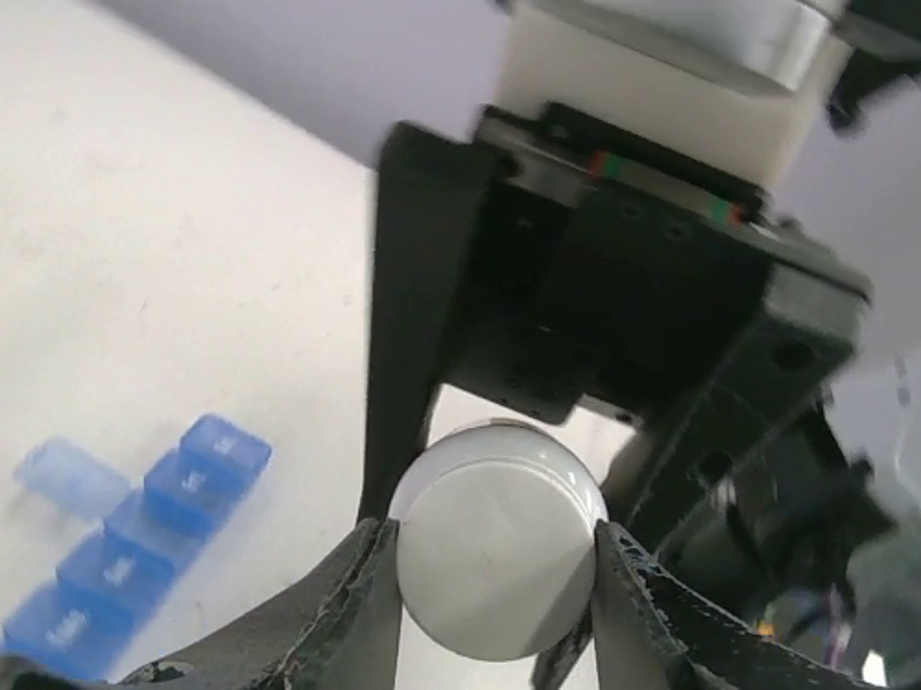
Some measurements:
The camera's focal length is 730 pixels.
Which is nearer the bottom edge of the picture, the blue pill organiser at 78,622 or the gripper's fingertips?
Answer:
The blue pill organiser at 78,622.
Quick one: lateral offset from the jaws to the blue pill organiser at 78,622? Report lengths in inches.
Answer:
Left by 6.4 in.
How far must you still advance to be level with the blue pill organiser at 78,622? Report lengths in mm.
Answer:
42 mm.
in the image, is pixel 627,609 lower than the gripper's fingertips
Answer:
Yes.
